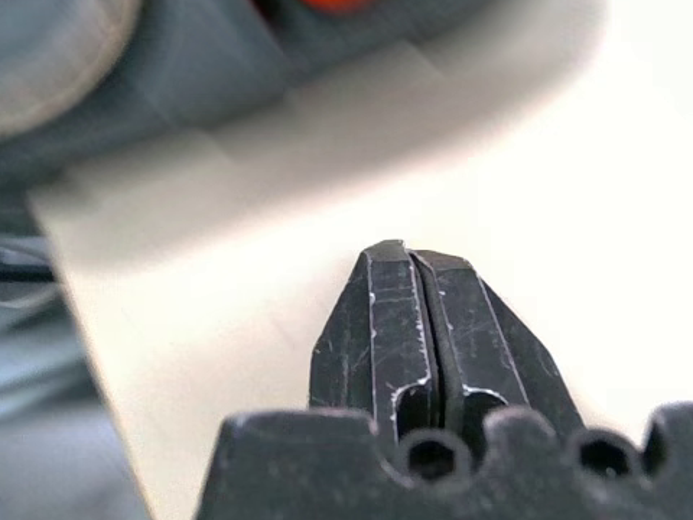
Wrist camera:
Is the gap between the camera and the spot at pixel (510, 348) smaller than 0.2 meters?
yes

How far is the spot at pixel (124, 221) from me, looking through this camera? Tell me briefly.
It's about 0.115 meters away.

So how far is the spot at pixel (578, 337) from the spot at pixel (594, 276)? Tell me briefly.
Around 0.012 meters, point to point.

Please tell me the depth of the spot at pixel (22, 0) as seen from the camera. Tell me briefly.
Approximately 0.118 meters.

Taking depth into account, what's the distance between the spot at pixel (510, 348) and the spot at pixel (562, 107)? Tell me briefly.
Estimated: 0.063 meters.

